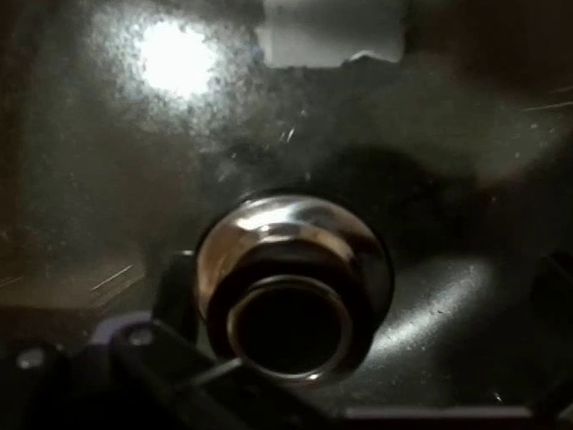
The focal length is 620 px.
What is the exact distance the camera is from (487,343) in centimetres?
22.1

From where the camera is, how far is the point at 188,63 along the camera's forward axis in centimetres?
17.3

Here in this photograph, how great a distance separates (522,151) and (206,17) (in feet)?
0.341

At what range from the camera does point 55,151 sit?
0.189m

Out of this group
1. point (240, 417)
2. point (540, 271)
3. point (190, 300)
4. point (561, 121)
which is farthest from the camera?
point (561, 121)

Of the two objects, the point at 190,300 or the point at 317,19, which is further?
the point at 317,19

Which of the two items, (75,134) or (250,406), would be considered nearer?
(250,406)

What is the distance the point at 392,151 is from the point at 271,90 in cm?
4.1

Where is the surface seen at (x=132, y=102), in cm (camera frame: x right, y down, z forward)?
(-4.5, -3.3, 17.9)

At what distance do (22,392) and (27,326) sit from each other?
13.1 cm

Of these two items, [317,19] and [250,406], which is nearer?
[250,406]

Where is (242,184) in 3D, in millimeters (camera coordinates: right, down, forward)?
(-13, -9, 186)

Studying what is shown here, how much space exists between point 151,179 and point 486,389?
141mm

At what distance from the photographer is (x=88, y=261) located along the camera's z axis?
0.664ft

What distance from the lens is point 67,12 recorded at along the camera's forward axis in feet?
0.566

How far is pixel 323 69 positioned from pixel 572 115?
0.080 meters

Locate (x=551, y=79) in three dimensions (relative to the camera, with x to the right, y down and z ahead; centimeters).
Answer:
(7.8, -4.0, 18.9)

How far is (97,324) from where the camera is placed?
0.698 ft

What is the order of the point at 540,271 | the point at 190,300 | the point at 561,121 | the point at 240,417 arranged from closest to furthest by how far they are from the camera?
the point at 240,417 < the point at 190,300 < the point at 540,271 < the point at 561,121

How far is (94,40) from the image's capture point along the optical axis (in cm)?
17.4

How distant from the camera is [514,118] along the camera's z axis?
7.51 inches

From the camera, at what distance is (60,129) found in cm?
18.6

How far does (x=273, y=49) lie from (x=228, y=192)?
4.4 cm
